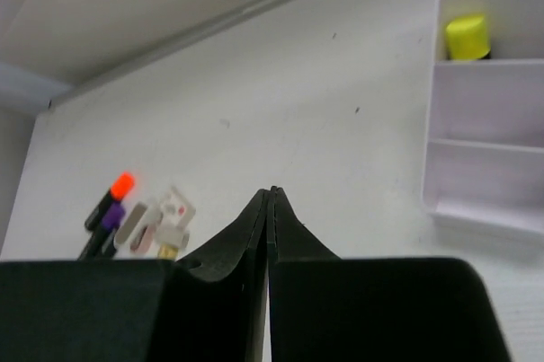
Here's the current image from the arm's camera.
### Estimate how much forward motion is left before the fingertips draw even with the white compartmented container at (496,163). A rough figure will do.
0.07 meters

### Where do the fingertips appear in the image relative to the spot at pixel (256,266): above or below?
Above

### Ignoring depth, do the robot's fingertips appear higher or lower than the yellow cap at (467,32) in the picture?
Lower

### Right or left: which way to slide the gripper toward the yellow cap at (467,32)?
Right

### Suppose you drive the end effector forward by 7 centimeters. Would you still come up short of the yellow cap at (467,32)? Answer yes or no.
Yes

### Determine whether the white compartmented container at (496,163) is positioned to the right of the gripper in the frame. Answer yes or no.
Yes

